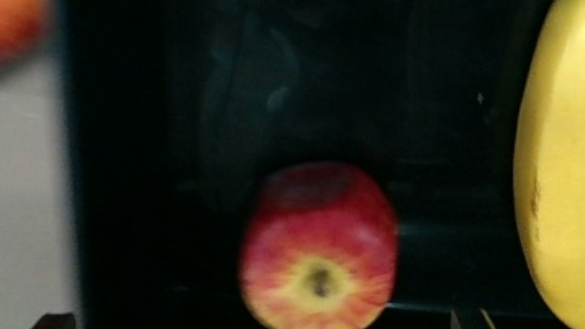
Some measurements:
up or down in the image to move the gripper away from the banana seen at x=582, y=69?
Down.
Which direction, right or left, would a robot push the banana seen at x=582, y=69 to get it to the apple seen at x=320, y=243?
Left.
